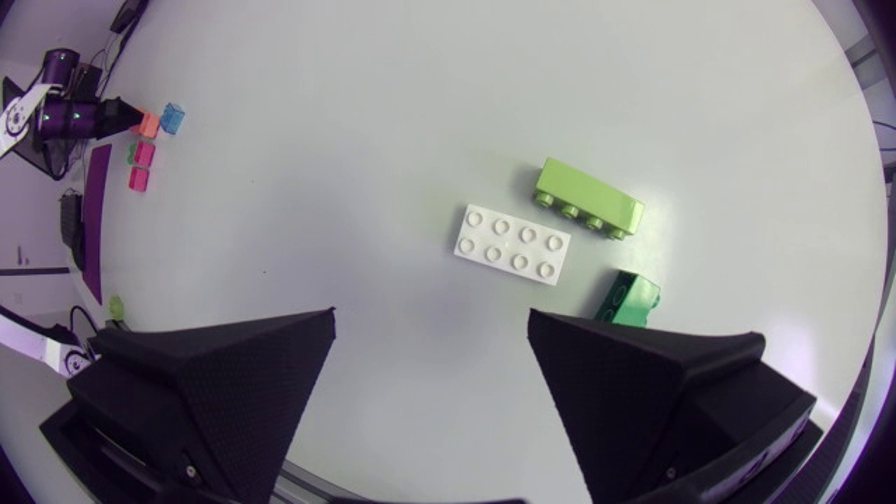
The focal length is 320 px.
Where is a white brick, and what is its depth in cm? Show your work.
Pixel: (511, 245)
Endpoints: (459, 228), (564, 261)
Span in pixels = √((564 - 459)² + (261 - 228)²) = 110 px
Actual span ≈ 6.3 cm
Depth = focal length × actual span / span in pixels = 320 × 6.3 / 110 = 18.3 cm
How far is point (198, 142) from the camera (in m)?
0.274
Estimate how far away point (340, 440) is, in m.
0.224
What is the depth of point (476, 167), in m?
0.202
